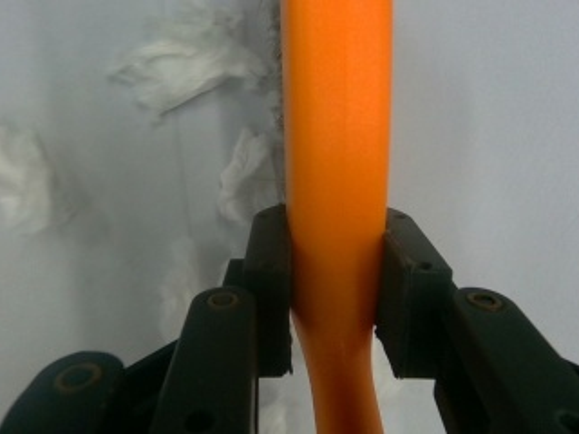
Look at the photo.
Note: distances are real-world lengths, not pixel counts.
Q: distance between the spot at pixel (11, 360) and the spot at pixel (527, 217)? From the spot at pixel (11, 360) to the spot at pixel (527, 217) it is 22.1 cm.
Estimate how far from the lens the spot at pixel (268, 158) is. The z-distance from the camera to the spot at pixel (268, 158) is 16.1 cm.
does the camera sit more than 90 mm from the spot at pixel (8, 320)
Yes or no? Yes.
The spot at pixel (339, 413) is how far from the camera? The range from the camera to the spot at pixel (339, 413) is 9.5 cm.
